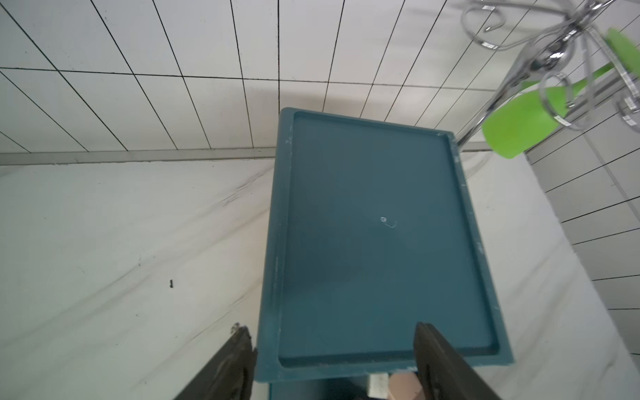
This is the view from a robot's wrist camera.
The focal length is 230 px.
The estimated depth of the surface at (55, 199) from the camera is 36 cm.
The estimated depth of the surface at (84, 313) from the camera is 31 cm.
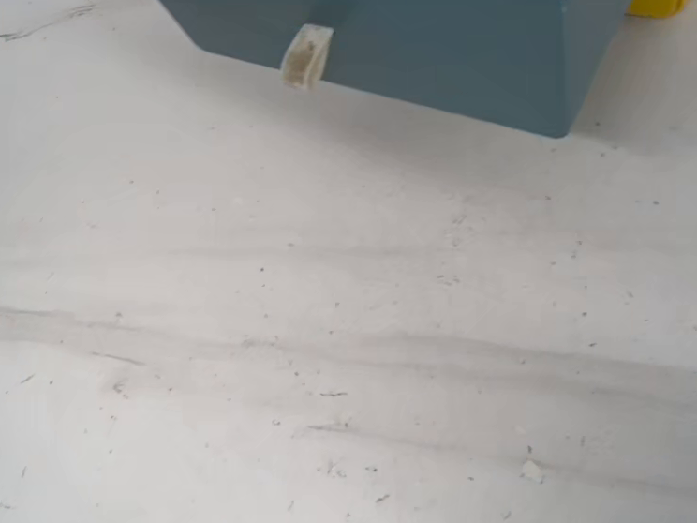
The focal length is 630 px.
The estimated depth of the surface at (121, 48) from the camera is 46 cm.
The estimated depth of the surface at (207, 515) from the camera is 29 cm.
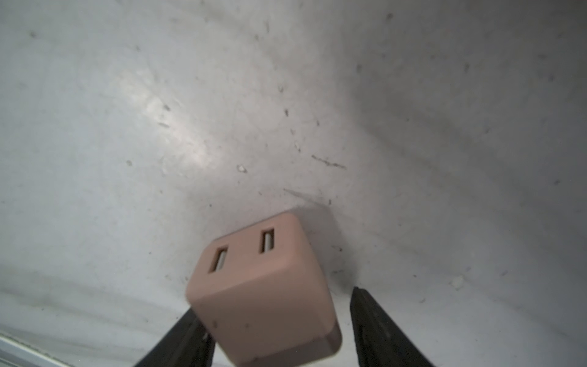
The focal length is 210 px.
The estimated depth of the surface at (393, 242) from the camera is 9 cm.
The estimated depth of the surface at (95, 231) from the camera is 8 cm.
